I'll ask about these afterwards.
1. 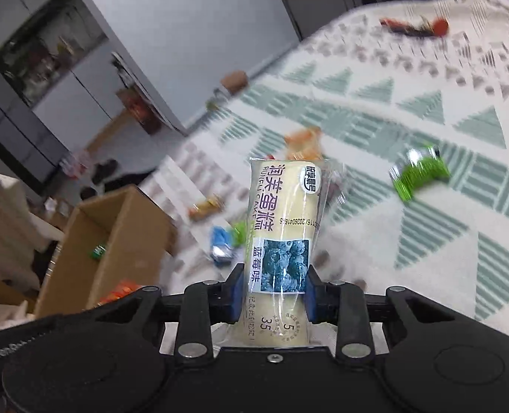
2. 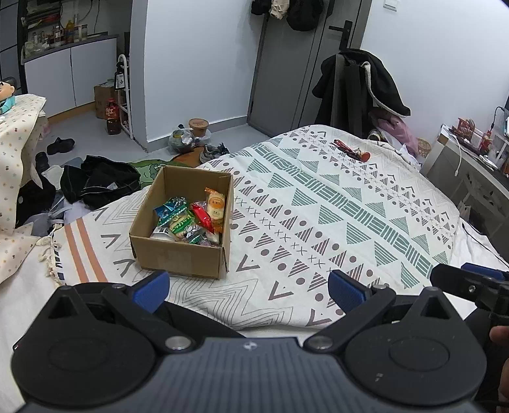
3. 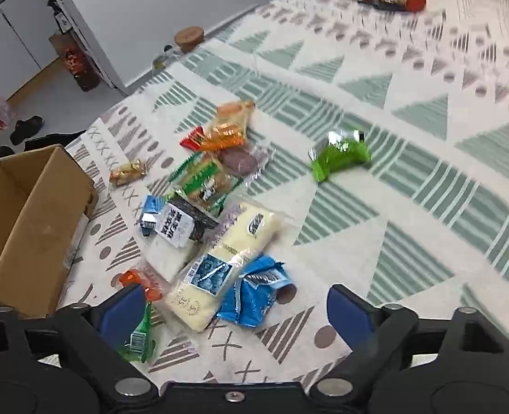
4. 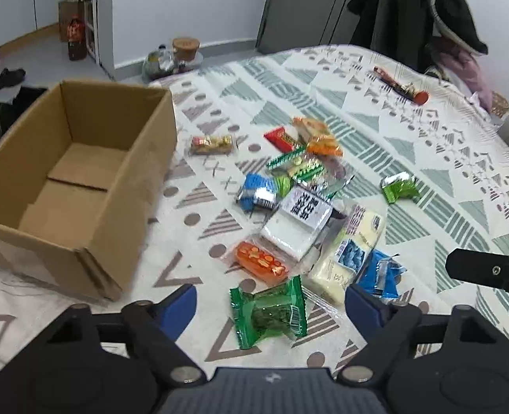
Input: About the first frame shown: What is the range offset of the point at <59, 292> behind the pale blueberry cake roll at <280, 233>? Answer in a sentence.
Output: The range offset of the point at <59, 292> beyond the pale blueberry cake roll at <280, 233> is 0.180 meters.
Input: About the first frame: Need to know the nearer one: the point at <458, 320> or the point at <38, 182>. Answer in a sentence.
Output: Between the point at <458, 320> and the point at <38, 182>, the one that comes first in depth is the point at <458, 320>.
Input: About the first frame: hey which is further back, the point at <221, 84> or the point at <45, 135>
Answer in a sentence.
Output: Of the point at <221, 84> and the point at <45, 135>, the one farther from the camera is the point at <45, 135>.
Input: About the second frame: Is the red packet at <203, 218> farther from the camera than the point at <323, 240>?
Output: No
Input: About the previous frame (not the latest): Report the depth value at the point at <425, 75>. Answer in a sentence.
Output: The distance between the lens and the point at <425, 75> is 0.364 meters.
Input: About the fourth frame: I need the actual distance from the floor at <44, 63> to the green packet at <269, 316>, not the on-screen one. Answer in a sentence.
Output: The distance separating the floor at <44, 63> and the green packet at <269, 316> is roughly 1.924 meters.
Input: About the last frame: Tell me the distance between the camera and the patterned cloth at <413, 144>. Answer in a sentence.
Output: From the lens, the patterned cloth at <413, 144> is about 0.453 meters away.
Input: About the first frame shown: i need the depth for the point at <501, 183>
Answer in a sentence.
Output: The point at <501, 183> lies at roughly 0.185 meters from the camera.
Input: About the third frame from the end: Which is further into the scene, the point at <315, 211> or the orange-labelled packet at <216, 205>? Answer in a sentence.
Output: Between the point at <315, 211> and the orange-labelled packet at <216, 205>, the more distant from the lens is the point at <315, 211>.
